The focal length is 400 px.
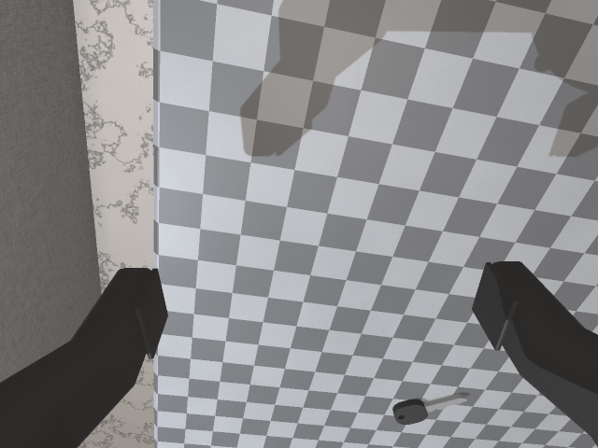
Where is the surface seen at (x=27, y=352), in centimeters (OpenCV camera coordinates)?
(-54.1, 25.6, 80.4)

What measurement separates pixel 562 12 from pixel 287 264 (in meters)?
0.13

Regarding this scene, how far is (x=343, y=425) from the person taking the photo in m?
0.24

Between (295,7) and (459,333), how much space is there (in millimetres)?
163

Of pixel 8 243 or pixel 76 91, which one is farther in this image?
pixel 76 91

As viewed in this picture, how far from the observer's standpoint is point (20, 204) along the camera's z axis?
2.299ft

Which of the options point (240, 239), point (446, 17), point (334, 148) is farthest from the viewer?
point (240, 239)

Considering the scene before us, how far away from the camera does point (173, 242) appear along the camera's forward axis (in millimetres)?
164

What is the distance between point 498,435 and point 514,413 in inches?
0.95

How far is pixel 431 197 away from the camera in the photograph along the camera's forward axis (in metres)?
0.15

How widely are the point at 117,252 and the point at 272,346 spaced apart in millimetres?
1028

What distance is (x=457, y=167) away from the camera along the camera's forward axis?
0.15 meters

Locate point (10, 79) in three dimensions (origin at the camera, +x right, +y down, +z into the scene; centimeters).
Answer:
(-44.6, -22.4, 62.4)

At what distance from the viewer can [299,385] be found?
217mm

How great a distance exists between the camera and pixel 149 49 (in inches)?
32.53

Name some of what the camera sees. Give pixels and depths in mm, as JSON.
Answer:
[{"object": "key", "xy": [421, 409], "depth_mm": 226}]

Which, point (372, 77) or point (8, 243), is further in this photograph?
point (8, 243)

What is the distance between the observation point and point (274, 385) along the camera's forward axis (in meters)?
0.22
